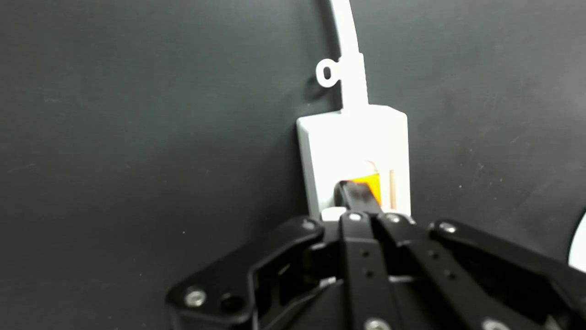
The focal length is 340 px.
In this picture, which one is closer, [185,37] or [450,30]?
[185,37]

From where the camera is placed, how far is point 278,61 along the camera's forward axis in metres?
0.19

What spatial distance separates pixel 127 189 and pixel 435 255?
0.17m

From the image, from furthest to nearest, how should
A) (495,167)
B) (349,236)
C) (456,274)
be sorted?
(495,167) > (349,236) > (456,274)

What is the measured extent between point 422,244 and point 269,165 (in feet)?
0.38

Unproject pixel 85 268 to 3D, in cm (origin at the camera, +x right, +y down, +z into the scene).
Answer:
(-12.6, 6.1, 20.2)

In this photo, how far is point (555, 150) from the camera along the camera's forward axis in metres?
0.23

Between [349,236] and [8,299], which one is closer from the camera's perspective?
[349,236]

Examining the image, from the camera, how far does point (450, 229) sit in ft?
0.39

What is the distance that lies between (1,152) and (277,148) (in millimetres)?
145

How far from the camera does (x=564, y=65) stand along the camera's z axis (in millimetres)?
217

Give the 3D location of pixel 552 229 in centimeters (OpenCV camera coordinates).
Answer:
(19.6, 4.8, 25.6)

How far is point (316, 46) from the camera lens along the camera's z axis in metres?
0.19

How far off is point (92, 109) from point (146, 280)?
10.8 centimetres

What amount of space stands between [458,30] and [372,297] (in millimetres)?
182

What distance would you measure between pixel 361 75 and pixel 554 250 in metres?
0.22

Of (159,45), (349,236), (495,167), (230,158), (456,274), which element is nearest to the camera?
(456,274)

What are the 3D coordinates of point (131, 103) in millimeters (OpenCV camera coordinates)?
(-87, -34, 179)

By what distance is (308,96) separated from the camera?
19.4 centimetres

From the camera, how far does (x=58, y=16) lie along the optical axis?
16.2 centimetres

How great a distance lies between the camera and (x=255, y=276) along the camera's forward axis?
95 millimetres

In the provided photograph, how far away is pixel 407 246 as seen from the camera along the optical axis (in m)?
0.10

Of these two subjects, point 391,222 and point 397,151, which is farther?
point 397,151
